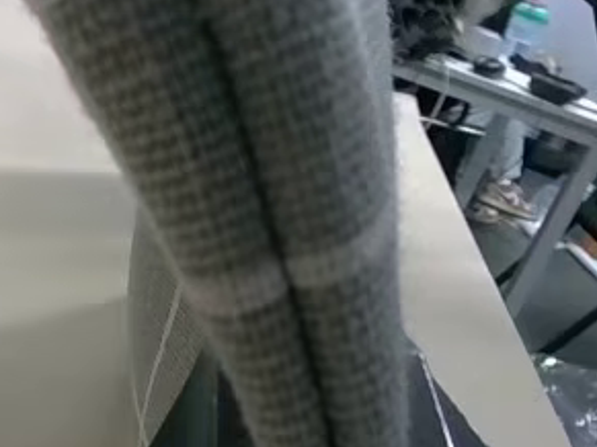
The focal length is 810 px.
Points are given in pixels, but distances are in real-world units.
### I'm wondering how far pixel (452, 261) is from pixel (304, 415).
~34.4 centimeters

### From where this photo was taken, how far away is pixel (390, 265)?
~6.0 centimeters

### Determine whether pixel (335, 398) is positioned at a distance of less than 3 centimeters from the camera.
No

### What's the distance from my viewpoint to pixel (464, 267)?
~39.3 centimeters

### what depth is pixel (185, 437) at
~6.8 centimeters

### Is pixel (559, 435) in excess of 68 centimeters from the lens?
No

